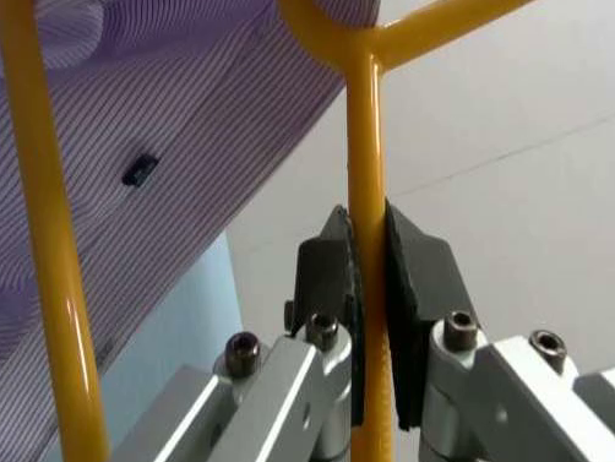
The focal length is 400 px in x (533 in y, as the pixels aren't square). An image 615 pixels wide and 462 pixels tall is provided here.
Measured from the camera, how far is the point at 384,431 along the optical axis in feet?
0.388

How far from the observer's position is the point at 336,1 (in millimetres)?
132

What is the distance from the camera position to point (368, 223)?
0.120m

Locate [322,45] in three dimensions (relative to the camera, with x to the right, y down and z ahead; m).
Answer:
(0.005, -0.046, 0.132)

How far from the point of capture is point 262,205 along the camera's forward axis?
64.0cm

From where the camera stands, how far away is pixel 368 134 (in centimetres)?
12.3

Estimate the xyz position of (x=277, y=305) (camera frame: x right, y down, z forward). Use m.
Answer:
(-0.045, 0.086, 0.612)

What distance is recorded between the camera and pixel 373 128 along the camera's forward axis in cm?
12.5

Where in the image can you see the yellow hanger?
[364, 125]

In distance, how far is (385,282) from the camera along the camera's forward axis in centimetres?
11.8

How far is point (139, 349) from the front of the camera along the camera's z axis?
18.80 inches
